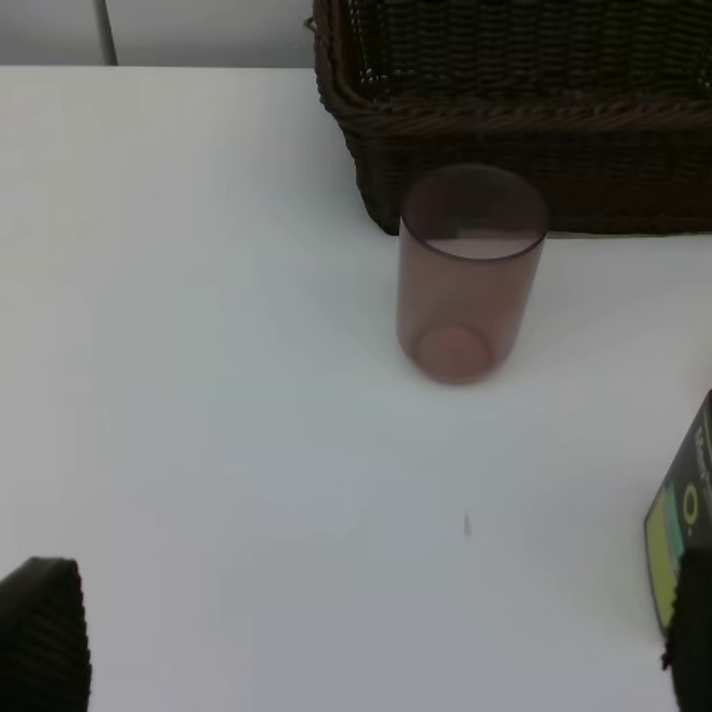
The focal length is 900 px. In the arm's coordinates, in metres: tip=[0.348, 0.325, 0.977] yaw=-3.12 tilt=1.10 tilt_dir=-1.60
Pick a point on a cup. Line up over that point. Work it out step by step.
Cup: pixel (467, 273)
Spot straight below the gripper: below the image
Offset right in the image ≈ 0.065 m
Offset up in the image ≈ 0.229 m
Image right, in the arm's axes = (cos(yaw), sin(yaw)) = (cos(-3.12), sin(-3.12)) = (-1.000, -0.022)
Image up, in the arm's axes = (-sin(yaw), cos(yaw)) = (0.022, -1.000)
Move = offset right · image right + offset up · image up = 0.065 · (-1.000, -0.022) + 0.229 · (0.022, -1.000) = (-0.060, -0.230) m
New position = tip + move = (0.348, 0.325) + (-0.060, -0.230) = (0.288, 0.095) m
Distance to move = √((-0.060)² + (-0.230)²) = 0.238 m
Lined up already (within 0.02 m)? 0.238 ≥ 0.02, so no
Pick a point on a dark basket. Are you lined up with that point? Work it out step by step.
Dark basket: pixel (568, 134)
Spot straight below the gripper: below the image
Offset right in the image ≈ 0.126 m
Offset up in the image ≈ 0.332 m
Image right, in the arm's axes = (cos(yaw), sin(yaw)) = (cos(-3.12), sin(-3.12)) = (-1.000, -0.022)
Image up, in the arm's axes = (-sin(yaw), cos(yaw)) = (0.022, -1.000)
Move = offset right · image right + offset up · image up = 0.126 · (-1.000, -0.022) + 0.332 · (0.022, -1.000) = (-0.119, -0.335) m
New position = tip + move = (0.348, 0.325) + (-0.119, -0.335) = (0.229, -0.010) m
Distance to move = √((-0.119)² + (-0.335)²) = 0.356 m
Lined up (within 0.02 m)? 0.356 ≥ 0.02, so no
